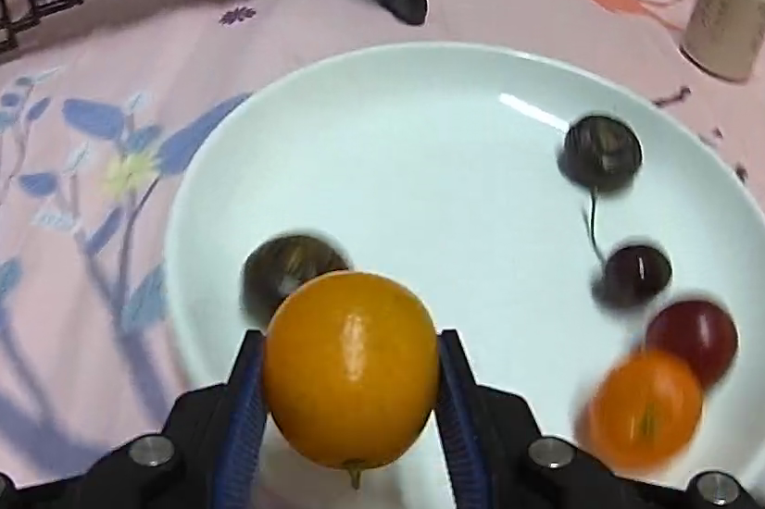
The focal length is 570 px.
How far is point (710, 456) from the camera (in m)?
0.151
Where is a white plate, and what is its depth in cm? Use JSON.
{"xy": [395, 131], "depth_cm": 28.0}
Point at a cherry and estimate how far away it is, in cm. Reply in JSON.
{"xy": [636, 272], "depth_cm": 19.7}
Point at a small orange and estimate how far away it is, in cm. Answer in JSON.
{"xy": [647, 411], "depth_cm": 14.6}
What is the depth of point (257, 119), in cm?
24.9
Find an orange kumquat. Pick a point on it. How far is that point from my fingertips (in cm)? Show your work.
Where the fingertips would meet: pixel (346, 347), depth ≈ 13.1 cm
Orange kumquat: pixel (351, 367), depth ≈ 10.0 cm
Ahead = object depth − fingertip depth = 10.0 − 13.1 = -3.1 cm
Right of the fingertips ≈ 0.1 cm
Down from the fingertips ≈ -0.4 cm
Total distance = √(ahead² + right² + down²) = √((-3.1)² + 0.1² + (-0.4)²) = 3.1 cm
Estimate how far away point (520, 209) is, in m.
0.252
